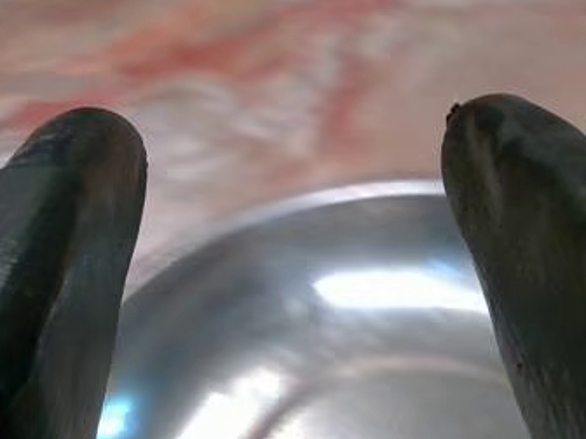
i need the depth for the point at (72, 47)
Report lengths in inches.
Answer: The point at (72, 47) sits about 16.8 inches away.
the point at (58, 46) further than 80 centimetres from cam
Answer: Nope
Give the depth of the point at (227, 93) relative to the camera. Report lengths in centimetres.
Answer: That's 35.7 centimetres.
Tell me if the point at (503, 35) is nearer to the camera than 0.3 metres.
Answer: Nope
